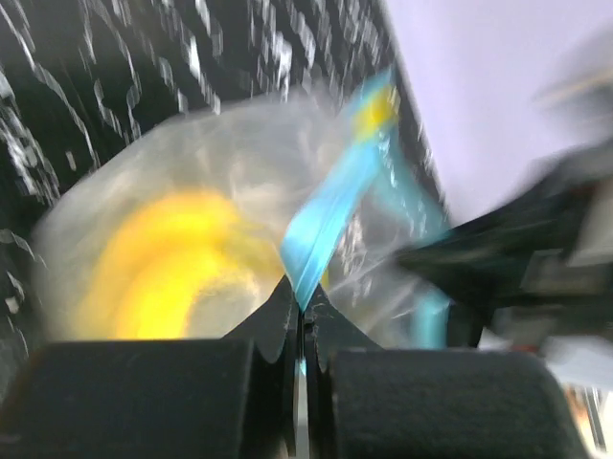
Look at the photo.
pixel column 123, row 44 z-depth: 35.2 cm.
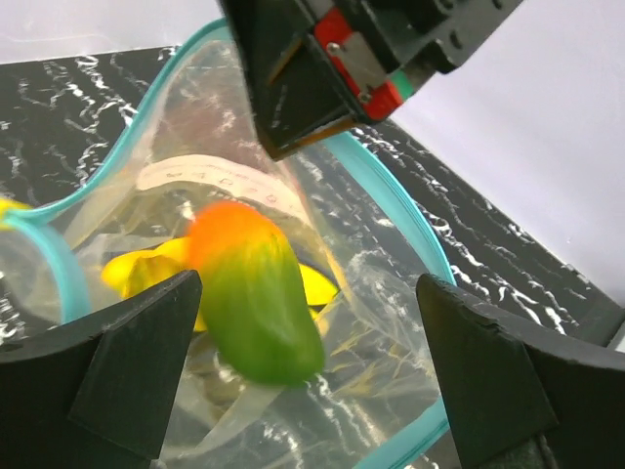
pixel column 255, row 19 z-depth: 11.1 cm.
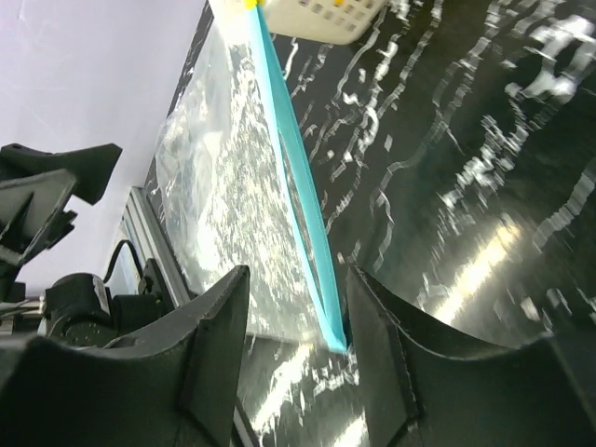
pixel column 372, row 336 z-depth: 10.2 cm.
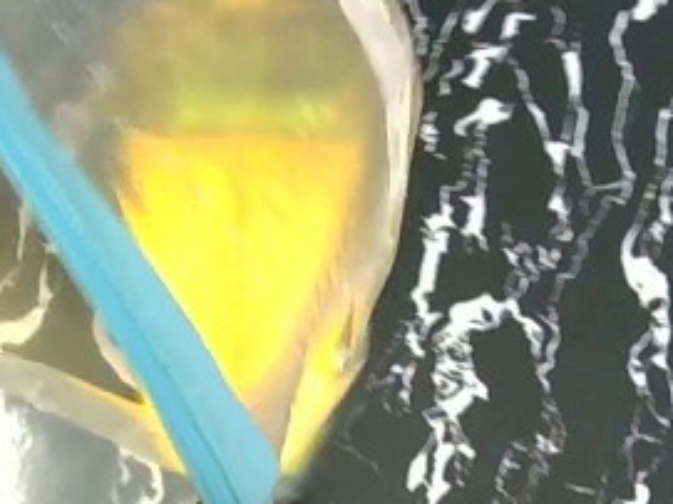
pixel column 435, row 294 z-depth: 39.2 cm.
